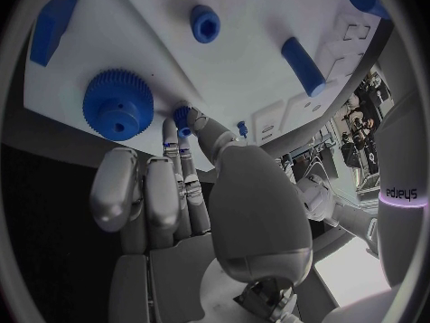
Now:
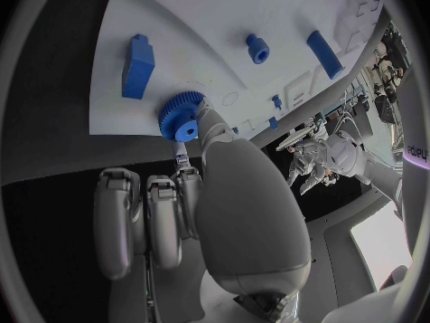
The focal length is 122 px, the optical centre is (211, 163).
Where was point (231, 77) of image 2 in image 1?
[181, 77]
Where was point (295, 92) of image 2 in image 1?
[264, 123]
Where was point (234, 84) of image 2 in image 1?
[185, 90]
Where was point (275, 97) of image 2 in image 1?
[241, 123]
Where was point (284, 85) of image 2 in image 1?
[251, 111]
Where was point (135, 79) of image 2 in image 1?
moved
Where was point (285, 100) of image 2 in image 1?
[252, 131]
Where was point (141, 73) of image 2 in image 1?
moved
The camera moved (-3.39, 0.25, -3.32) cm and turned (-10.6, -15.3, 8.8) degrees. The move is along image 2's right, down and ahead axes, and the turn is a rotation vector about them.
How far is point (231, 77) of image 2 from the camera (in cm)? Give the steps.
Same point in image 1: (181, 77)
Lens distortion: too large to triangulate
Depth ≈ 11.8 cm
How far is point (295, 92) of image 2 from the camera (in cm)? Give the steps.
Same point in image 1: (264, 123)
Lens distortion: too large to triangulate
Depth ≈ 18.2 cm
